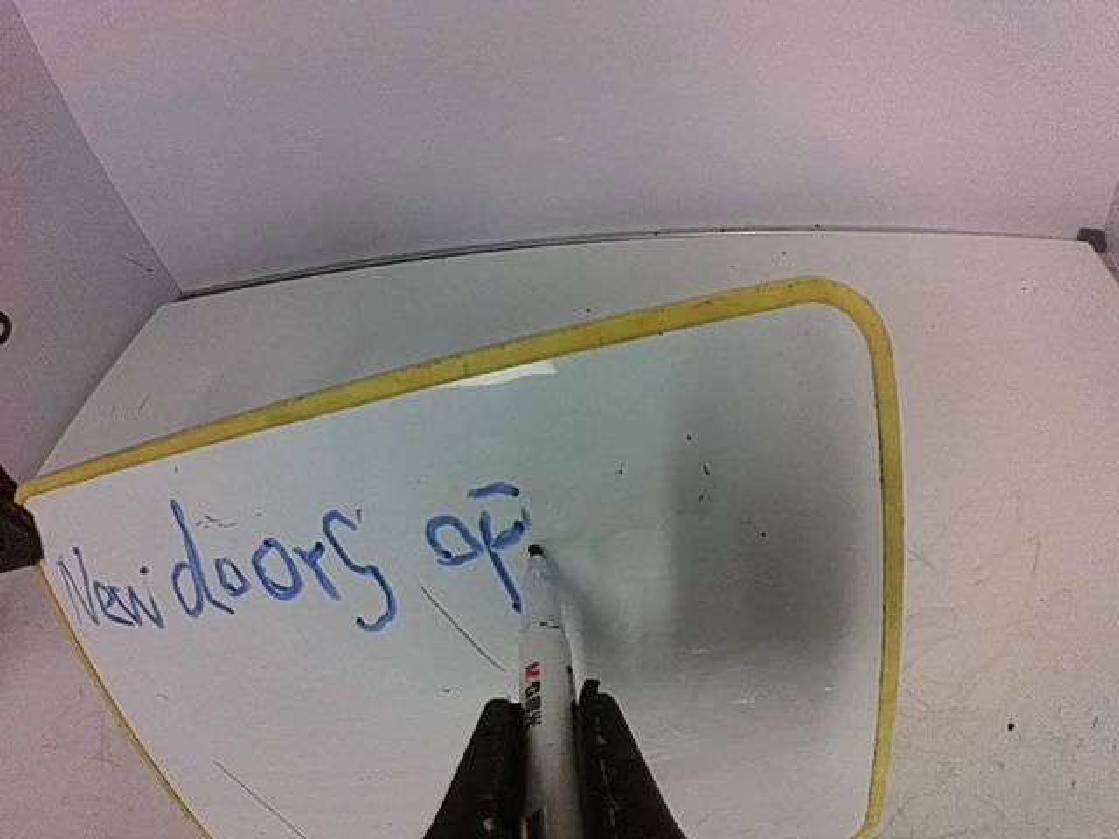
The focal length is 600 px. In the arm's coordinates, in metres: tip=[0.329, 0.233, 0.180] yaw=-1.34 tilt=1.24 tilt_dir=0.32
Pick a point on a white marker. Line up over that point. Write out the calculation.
White marker: at (544, 644)
Where the gripper would land: (656, 823)
Gap right in the image: about -0.004 m
Gap up in the image: about 0.017 m
Image right, in the arm's axes = (cos(yaw), sin(yaw)) = (cos(-1.34), sin(-1.34)) = (0.229, -0.973)
Image up, in the arm's axes = (-sin(yaw), cos(yaw)) = (0.973, 0.229)
Move = gap right * image right + gap up * image up = -0.004 * (0.229, -0.973) + 0.017 * (0.973, 0.229) = (0.016, 0.008) m
Target = tip + move = (0.329, 0.233) + (0.016, 0.008) = (0.345, 0.241) m
Distance to move = sqrt(0.016^2 + 0.008^2) = 0.018 m
Already lined up (within 0.02 m)? 0.018 < 0.02, so yes
